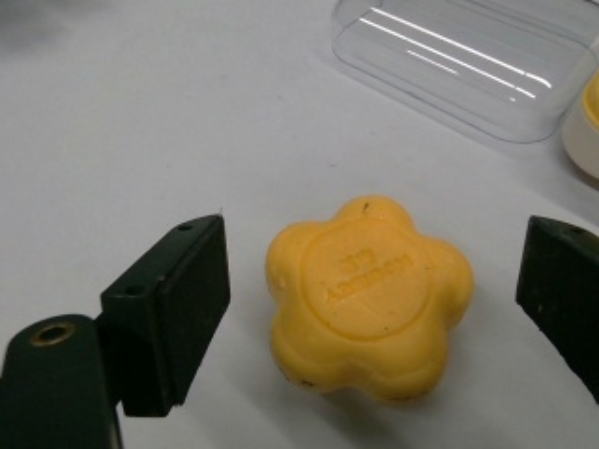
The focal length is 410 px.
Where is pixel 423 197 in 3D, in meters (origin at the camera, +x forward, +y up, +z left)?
(0.169, 0.012, -0.053)

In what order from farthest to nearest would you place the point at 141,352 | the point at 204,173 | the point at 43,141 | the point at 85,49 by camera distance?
the point at 85,49 > the point at 43,141 > the point at 204,173 > the point at 141,352

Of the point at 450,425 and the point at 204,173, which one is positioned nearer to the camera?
the point at 450,425

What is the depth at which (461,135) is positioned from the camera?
0.18 m

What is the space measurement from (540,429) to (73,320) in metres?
0.13

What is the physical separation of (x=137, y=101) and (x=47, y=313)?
11.4cm

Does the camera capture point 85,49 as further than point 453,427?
Yes

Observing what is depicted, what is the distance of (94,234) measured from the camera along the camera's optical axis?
17.7 centimetres

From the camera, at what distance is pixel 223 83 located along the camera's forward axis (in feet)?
0.72

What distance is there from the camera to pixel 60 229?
181mm

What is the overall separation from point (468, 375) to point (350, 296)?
0.06 meters

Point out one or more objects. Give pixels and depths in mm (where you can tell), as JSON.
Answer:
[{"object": "yellow flower-shaped soap", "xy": [369, 298], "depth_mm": 110}, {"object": "clear lid", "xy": [472, 60]}]

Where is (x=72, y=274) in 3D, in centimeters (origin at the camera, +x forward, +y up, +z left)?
(16.8, -2.0, 8.8)

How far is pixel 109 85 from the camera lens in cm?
22.8

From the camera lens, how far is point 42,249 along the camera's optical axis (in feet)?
0.58

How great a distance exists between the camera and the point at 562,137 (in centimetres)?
16.3

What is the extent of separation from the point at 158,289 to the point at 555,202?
159 millimetres

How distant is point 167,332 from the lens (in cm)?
7.1
